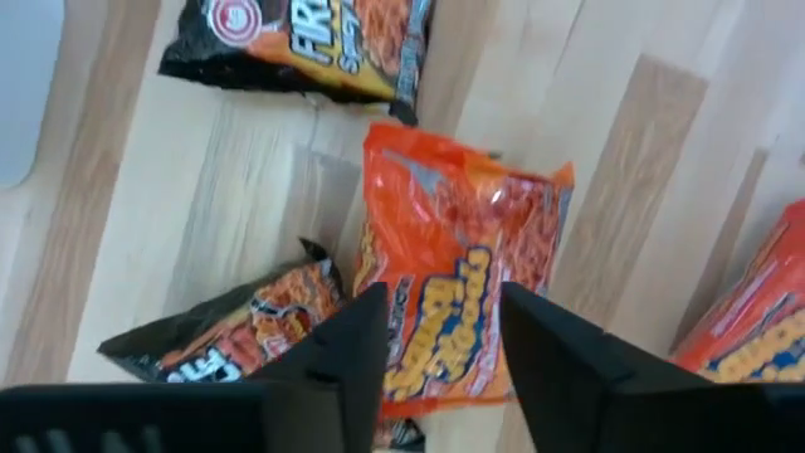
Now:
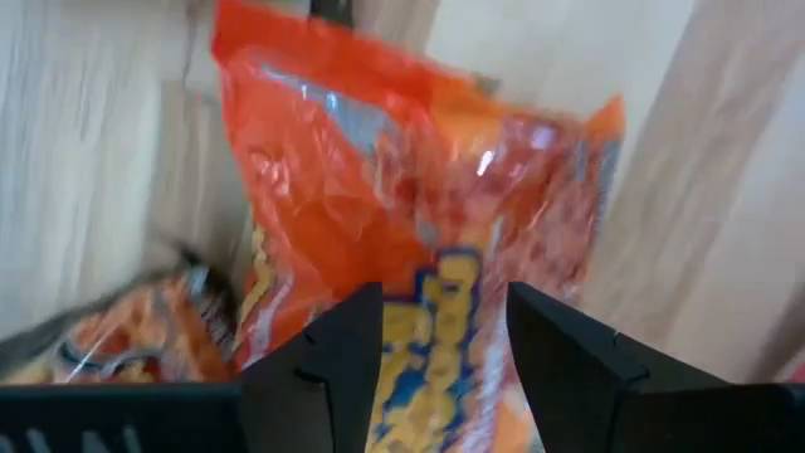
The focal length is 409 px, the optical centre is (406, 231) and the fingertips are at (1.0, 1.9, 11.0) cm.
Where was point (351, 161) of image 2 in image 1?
[423, 199]
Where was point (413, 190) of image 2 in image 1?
[455, 214]
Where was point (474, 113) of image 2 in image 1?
[488, 173]
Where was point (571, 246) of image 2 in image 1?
[542, 251]
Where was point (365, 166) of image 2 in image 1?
[430, 202]
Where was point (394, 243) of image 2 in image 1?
[444, 243]
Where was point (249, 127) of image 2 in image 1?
[375, 182]
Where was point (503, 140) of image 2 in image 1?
[504, 187]
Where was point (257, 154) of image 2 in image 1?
[378, 195]
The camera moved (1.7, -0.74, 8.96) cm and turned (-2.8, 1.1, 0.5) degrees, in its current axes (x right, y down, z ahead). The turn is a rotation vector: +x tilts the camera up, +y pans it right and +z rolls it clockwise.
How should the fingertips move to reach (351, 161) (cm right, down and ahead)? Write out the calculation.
In image 1: (423, 199)
Lens distortion: small
Corrected for the turn = (423, 199) rotated by (2.8, -1.1, -0.5) degrees = (415, 179)
Shift in x = 415 - 351 = 64 px
Pixels from centre = 415 - 406 = 9 px
Depth = (focal length * move right - pixels from centre * move ahead) / shift = (409 * 1.7 - 9 * 8.96) / 64 = (695.3 - 80.64) / 64 = 614.66 / 64 = 9.6 cm
Right of the camera = (x - centre x) * depth / focal length = (351 - 406) * 9.6 / 409 = -1.3 cm
Down from the camera = (y - centre y) * depth / focal length = (161 - 231) * 9.6 / 409 = -1.6 cm
From the fingertips = (right, down, depth) - fingertips = (-1.3, -1.6, 9.6) - (1.0, 1.9, 11.0) = (-2.3, -3.5, -1.4) cm
If I closed now, would that point be between the fingertips? no
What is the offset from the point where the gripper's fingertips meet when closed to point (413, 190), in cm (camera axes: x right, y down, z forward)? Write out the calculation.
In image 1: (455, 214)
Lens distortion: small
Corrected for the turn = (455, 214) rotated by (2.8, -1.1, -0.5) degrees = (447, 194)
Shift in x = 447 - 413 = 34 px
Pixels from centre = 447 - 406 = 41 px
Depth = (focal length * move right - pixels from centre * move ahead) / shift = (409 * 1.7 - 41 * 8.96) / 34 = (695.3 - 367.36) / 34 = 327.94 / 34 = 9.6 cm
Right of the camera = (x - centre x) * depth / focal length = (413 - 406) * 9.6 / 409 = 0.2 cm
Down from the camera = (y - centre y) * depth / focal length = (190 - 231) * 9.6 / 409 = -1.0 cm
From the fingertips = (right, down, depth) - fingertips = (0.2, -1.0, 9.6) - (1.0, 1.9, 11.0) = (-0.8, -2.9, -1.4) cm
If I closed now, would that point be between the fingertips? no
